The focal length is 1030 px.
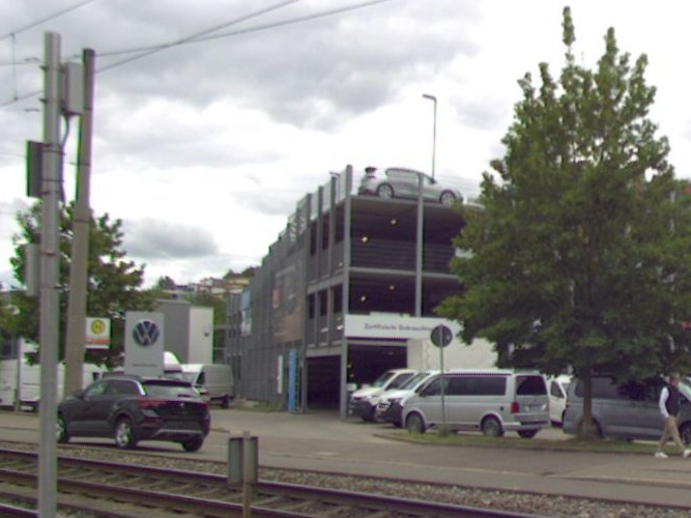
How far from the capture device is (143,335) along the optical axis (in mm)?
37632

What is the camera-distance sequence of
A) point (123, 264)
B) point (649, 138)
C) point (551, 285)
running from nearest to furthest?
point (551, 285), point (649, 138), point (123, 264)

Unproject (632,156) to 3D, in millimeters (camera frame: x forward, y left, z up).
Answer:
(24240, -6836, 2427)

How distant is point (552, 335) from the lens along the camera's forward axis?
21786 mm

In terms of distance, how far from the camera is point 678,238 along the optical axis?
78.7 feet

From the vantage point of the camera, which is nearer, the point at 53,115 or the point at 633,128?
the point at 53,115

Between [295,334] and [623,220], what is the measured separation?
27699 mm

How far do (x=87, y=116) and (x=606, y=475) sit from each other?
71.4 feet

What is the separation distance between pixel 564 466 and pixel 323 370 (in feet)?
111

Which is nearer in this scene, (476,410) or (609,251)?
(609,251)

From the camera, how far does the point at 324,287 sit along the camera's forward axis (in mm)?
43911

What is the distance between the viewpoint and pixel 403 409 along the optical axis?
31759 millimetres

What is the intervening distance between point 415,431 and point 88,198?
12114 mm

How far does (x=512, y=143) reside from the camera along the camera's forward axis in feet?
79.6

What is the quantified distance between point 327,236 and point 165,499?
38.6 metres

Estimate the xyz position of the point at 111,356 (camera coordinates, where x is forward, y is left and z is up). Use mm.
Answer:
(42127, 8664, -3719)

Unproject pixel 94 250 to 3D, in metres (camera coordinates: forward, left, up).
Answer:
(39.96, 8.68, 0.21)

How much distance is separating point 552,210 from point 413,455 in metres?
6.17

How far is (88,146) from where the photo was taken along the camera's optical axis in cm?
3396

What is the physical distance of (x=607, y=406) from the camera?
26.5 m

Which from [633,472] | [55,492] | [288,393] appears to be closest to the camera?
[55,492]

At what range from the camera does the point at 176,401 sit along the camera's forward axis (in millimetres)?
21645

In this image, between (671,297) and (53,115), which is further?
(671,297)
